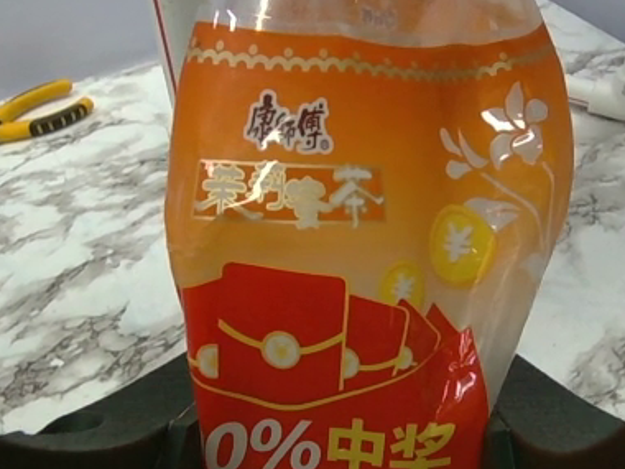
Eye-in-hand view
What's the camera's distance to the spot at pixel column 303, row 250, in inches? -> About 2.8 in
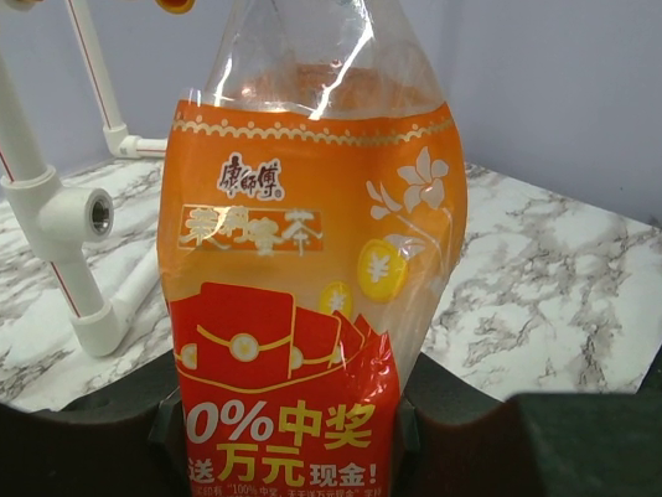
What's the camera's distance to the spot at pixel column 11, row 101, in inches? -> About 11.2 in
